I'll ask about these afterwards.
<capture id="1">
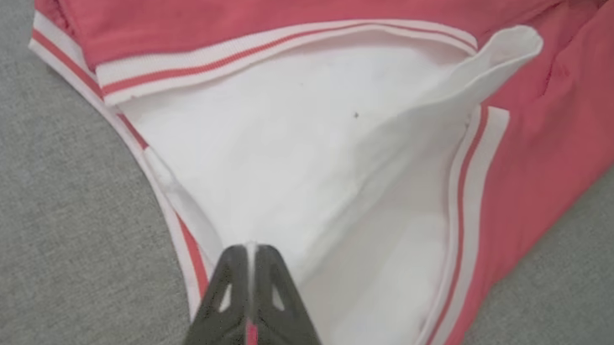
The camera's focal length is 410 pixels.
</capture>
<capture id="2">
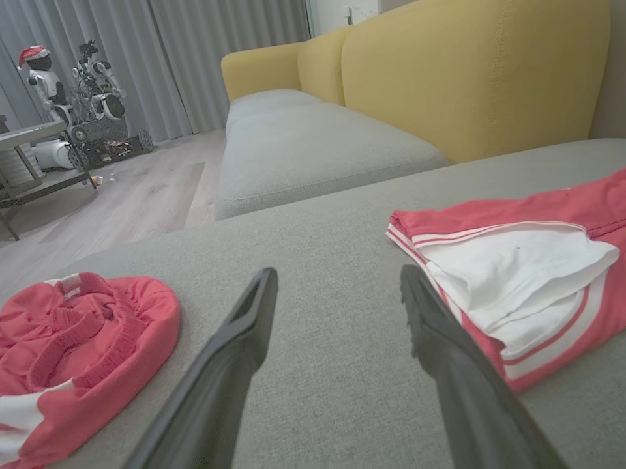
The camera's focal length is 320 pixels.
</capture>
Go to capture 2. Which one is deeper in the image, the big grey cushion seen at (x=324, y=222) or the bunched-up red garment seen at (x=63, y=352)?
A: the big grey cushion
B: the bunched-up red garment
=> A
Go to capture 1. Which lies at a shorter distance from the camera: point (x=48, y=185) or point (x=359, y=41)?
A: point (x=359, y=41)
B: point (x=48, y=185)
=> B
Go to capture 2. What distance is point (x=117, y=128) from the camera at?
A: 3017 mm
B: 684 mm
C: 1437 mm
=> A
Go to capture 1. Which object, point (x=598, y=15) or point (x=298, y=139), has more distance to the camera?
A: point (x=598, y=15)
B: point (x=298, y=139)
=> A
